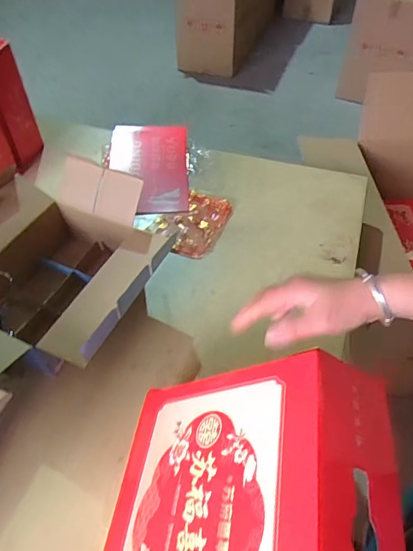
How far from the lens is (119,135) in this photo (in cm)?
115.5

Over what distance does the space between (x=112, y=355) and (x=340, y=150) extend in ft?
3.60

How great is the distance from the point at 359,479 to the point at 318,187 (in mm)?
772

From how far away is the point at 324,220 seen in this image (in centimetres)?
97.7

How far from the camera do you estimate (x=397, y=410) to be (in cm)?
154.6

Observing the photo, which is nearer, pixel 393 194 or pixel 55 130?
pixel 55 130

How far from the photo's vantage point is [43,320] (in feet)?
2.52

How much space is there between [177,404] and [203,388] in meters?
0.04

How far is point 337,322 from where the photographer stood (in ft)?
1.36

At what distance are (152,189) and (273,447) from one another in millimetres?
772

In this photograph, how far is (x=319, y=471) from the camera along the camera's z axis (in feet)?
1.26

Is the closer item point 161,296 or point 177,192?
point 161,296

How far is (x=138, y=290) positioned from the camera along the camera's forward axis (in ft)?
2.29

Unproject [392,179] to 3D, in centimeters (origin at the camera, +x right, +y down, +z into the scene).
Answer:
(67.5, -34.8, 150.2)

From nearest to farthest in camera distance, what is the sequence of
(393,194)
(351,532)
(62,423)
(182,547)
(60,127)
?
1. (351,532)
2. (182,547)
3. (62,423)
4. (60,127)
5. (393,194)

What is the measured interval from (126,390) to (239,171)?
24.82 inches

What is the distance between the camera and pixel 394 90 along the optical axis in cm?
138.0

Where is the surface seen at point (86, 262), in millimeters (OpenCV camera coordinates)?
(-264, -28, 915)

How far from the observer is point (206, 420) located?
1.576ft

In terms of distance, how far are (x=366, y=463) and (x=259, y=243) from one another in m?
0.59

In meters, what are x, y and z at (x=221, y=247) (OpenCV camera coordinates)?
(0.033, -0.062, 0.922)

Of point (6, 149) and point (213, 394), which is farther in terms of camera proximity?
point (6, 149)

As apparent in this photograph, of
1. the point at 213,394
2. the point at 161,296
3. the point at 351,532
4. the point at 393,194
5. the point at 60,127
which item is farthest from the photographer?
the point at 393,194
